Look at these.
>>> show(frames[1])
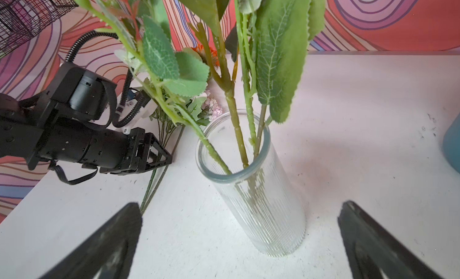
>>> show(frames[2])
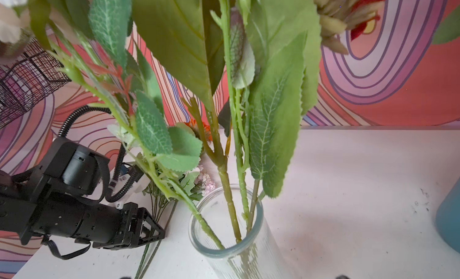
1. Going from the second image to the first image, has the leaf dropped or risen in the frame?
risen
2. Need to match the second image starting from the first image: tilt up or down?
up
